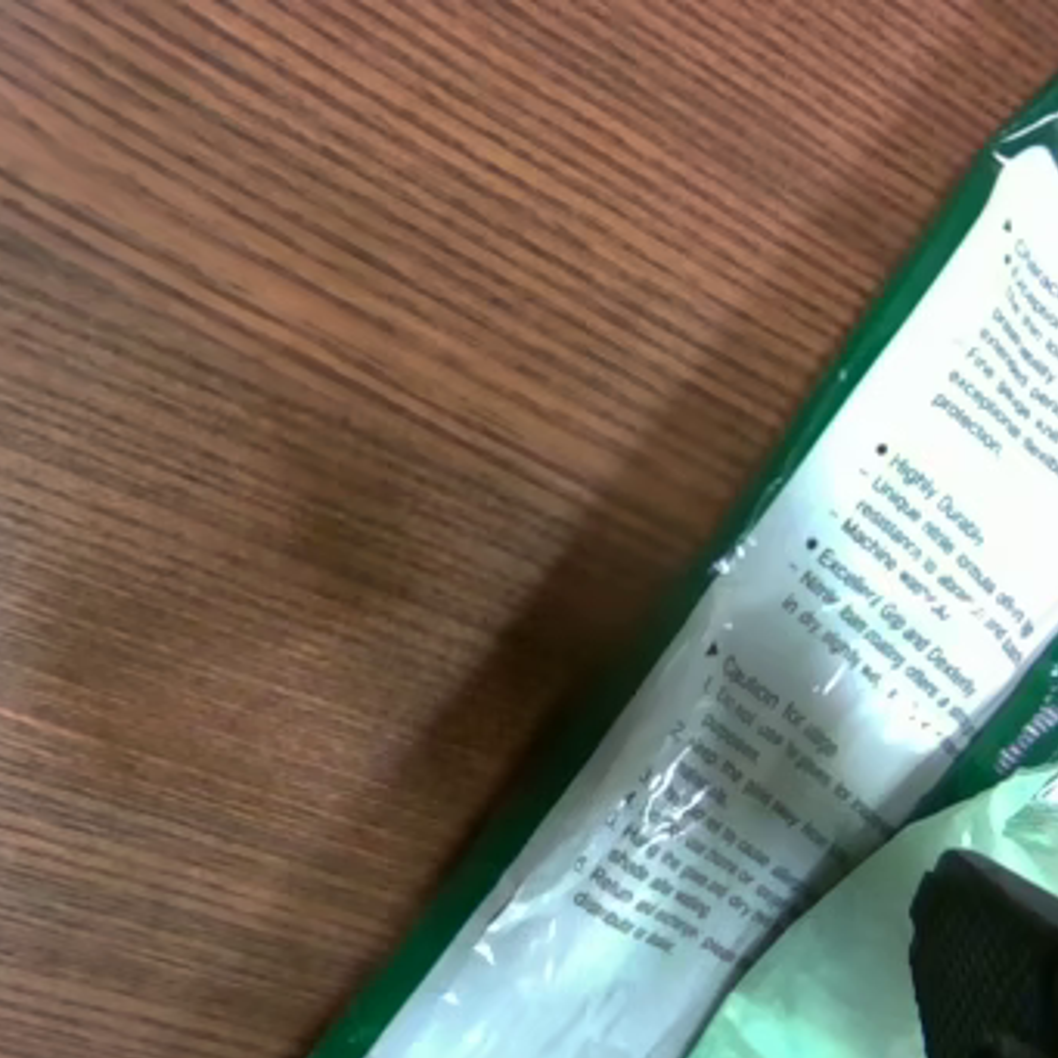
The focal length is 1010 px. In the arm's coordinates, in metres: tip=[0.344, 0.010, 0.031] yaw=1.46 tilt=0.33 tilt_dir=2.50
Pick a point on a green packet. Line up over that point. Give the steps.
Green packet: at (1047, 383)
Spot straight below the gripper: (332, 755)
Error right in the picture ≈ 0.101 m
Error up in the picture ≈ 0.051 m
Picture right, in the arm's axes = (cos(yaw), sin(yaw)) = (cos(1.46), sin(1.46)) = (0.111, 0.994)
Picture up, in the arm's axes = (-sin(yaw), cos(yaw)) = (-0.994, 0.111)
Move = error right × picture right + error up × picture up = 0.101 × (0.111, 0.994) + 0.051 × (-0.994, 0.111) = (-0.039, 0.106) m
New position = tip + move = (0.344, 0.010) + (-0.039, 0.106) = (0.305, 0.116) m
Distance to move = √((-0.039)² + 0.106²) = 0.113 m
Lined up before the move (within 0.02 m)? 0.113 ≥ 0.02, so no
